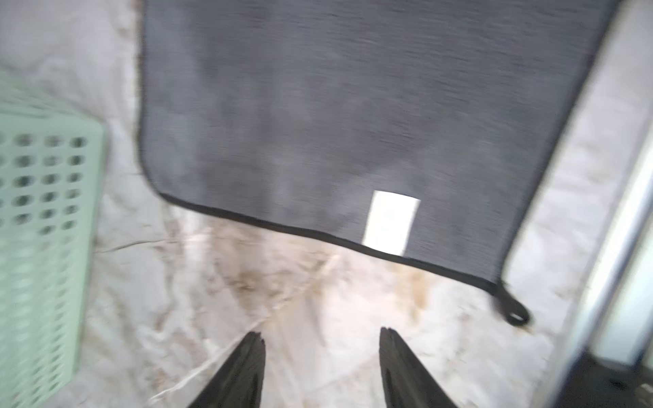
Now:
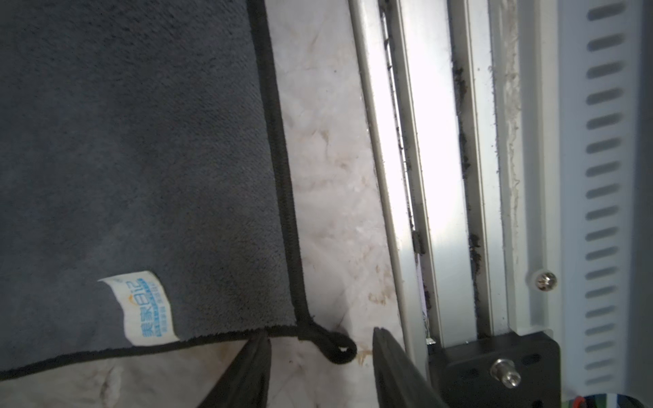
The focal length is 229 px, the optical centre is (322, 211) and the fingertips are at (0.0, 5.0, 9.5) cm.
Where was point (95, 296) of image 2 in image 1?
[361, 201]
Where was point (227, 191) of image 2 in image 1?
[498, 165]
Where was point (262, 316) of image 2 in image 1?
[470, 265]
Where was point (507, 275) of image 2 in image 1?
out of view
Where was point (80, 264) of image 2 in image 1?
[366, 175]
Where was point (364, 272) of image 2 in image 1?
[561, 268]
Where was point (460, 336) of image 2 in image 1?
[614, 355]
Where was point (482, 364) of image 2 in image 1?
[632, 383]
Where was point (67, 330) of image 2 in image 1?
[327, 215]
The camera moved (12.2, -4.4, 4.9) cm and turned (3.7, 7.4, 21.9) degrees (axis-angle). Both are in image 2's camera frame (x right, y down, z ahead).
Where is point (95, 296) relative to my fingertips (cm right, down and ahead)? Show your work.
Same point in image 1: (361, 201)
Lens distortion: small
Corrected for the turn = (361, 201) rotated by (-3.7, -7.4, -21.9) degrees = (328, 207)
Parallax in x = 328 - 95 = 233 px
Pixels from centre = 328 - 322 = 6 px
Depth = (focal length * move right - pixels from centre * move ahead) / parallax = (229 * 12.2 - 6 * 4.9) / 233 = (2793.8 - 29.4) / 233 = 2764.4 / 233 = 11.9 cm
Right of the camera ~ -11.9 cm
Down from the camera ~ 4.1 cm
From the fingertips = (right, down, depth) - fingertips = (-11.9, 4.1, 11.9) - (0.0, 5.0, 9.5) = (-11.9, -0.9, 2.4) cm
Would the fingertips close on that exact spot? no
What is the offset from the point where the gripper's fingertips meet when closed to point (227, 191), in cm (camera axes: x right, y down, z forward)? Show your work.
Same point in image 1: (498, 165)
Lens distortion: small
Corrected for the turn = (498, 165) rotated by (-3.7, -7.4, -21.9) degrees = (430, 132)
Parallax in x = 430 - 227 = 203 px
Pixels from centre = 430 - 322 = 108 px
Depth = (focal length * move right - pixels from centre * move ahead) / parallax = (229 * 12.2 - 108 * 4.9) / 203 = (2793.8 - 529.2) / 203 = 2264.6 / 203 = 11.2 cm
Right of the camera = (x - centre x) * depth / focal length = (227 - 322) * 11.2 / 229 = -4.6 cm
Down from the camera = (y - centre y) * depth / focal length = (191 - 211) * 11.2 / 229 = -1.0 cm
From the fingertips = (right, down, depth) - fingertips = (-4.6, -1.0, 11.2) - (0.0, 5.0, 9.5) = (-4.6, -6.0, 1.7) cm
Would the fingertips close on that exact spot? no
